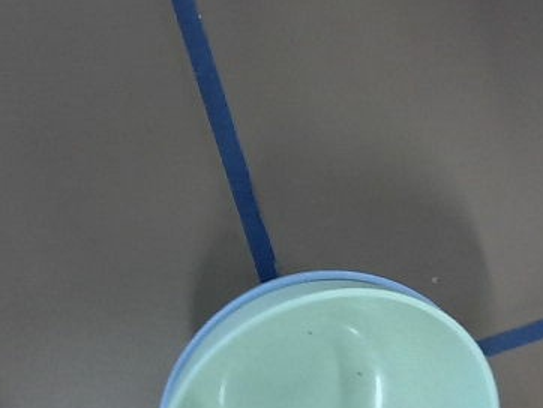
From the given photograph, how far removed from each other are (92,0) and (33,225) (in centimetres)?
10.2

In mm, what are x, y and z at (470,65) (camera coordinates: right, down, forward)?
(90, -63, 320)

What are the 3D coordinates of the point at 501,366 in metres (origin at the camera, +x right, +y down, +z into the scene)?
(0.114, 0.081, 0.342)

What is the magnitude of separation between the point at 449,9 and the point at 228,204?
5.18 inches

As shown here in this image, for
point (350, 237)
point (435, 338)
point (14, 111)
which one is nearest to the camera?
point (435, 338)

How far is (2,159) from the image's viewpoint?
0.309 metres

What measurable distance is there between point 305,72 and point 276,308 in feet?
0.385

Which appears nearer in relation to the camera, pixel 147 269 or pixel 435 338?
pixel 435 338

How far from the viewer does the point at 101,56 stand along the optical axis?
30.7 cm

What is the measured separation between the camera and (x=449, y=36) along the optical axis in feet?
1.043

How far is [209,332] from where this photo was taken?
0.272 m

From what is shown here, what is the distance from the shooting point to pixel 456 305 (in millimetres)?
336

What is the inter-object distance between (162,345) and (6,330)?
7.2 centimetres

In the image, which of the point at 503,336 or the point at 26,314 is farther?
the point at 503,336

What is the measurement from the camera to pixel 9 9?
0.988ft

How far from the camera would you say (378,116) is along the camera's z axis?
1.050ft

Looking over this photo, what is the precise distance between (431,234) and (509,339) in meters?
0.067

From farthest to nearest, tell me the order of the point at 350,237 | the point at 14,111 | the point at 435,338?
the point at 350,237
the point at 14,111
the point at 435,338

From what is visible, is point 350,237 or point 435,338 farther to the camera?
point 350,237

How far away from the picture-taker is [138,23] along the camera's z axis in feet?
1.004

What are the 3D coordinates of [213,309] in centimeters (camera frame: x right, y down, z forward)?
(-2.7, 5.0, 32.6)

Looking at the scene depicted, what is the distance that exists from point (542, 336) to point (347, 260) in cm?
10.6

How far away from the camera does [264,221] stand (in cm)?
32.2
